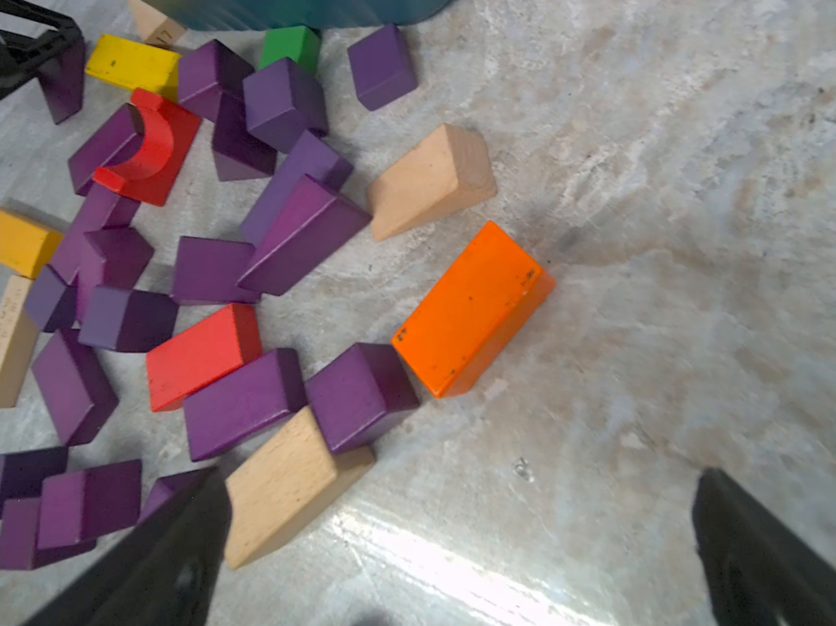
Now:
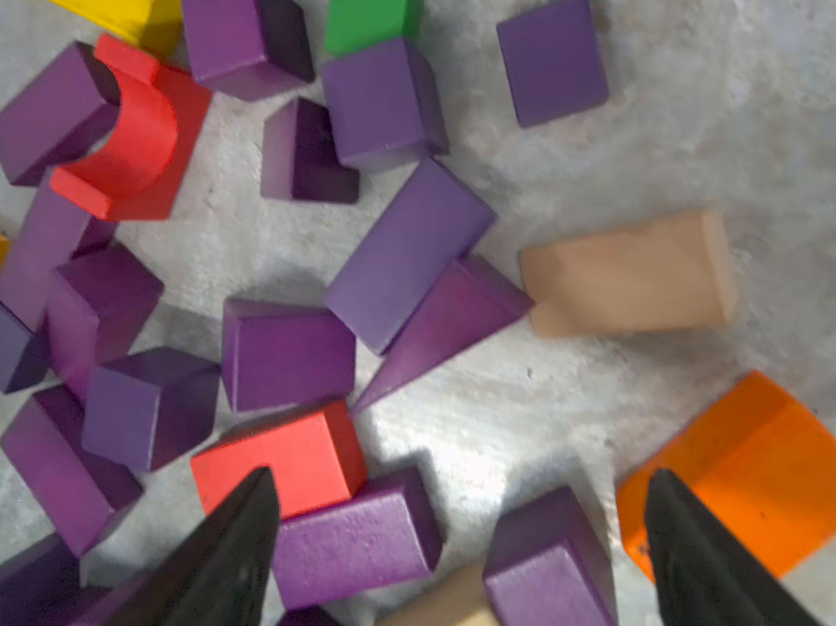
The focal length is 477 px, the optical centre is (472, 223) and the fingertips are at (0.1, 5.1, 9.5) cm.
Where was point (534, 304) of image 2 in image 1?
[372, 218]
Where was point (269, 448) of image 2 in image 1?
[194, 336]
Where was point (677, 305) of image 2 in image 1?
[437, 185]
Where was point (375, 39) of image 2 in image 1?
[274, 61]
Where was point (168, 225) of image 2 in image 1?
[163, 210]
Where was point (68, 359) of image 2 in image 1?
[85, 302]
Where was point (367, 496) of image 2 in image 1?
[253, 361]
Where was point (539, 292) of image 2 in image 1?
[374, 209]
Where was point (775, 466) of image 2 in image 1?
[477, 263]
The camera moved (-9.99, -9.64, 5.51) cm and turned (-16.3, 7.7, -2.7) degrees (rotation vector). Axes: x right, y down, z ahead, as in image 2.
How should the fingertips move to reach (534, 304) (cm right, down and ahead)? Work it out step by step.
In image 1: (372, 218)
Lens distortion: small
Without the rotation = (372, 218) rotated by (16.3, -7.7, 2.7) degrees = (299, 68)
Parallax in y = 68 − 304 = -236 px
Pixels from centre = 68 − 223 = -155 px
Depth = (focal length × move down − pixels from centre × move ahead) ÷ parallax = (477 × (-9.64) − (-155) × 5.51) ÷ (-236) = (-4598.28 − (-854.05)) ÷ (-236) = -3744.23 ÷ (-236) = 15.9 cm
Right of the camera ≈ 2.1 cm
Down from the camera ≈ 2.5 cm
Offset = (right, down, depth) − fingertips = (2.1, 2.5, 15.9) − (0.1, 5.1, 9.5) = (2.0, -2.6, 6.4) cm
Is that point where the fingertips would close? no
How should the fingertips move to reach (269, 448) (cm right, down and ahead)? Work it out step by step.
In image 1: (194, 336)
Lens distortion: small
Without the rotation = (194, 336) rotated by (16.3, -7.7, 2.7) degrees = (106, 186)
Parallax in y = 186 − 448 = -262 px
Pixels from centre = 186 − 223 = -37 px
Depth = (focal length × move down − pixels from centre × move ahead) ÷ parallax = (477 × (-9.64) − (-37) × 5.51) ÷ (-262) = (-4598.28 − (-203.87)) ÷ (-262) = -4394.41 ÷ (-262) = 16.8 cm
Right of the camera ≈ -7.1 cm
Down from the camera ≈ 7.4 cm
Offset = (right, down, depth) − fingertips = (-7.1, 7.4, 16.8) − (0.1, 5.1, 9.5) = (-7.2, 2.3, 7.3) cm
Is that point where the fingertips would close? no
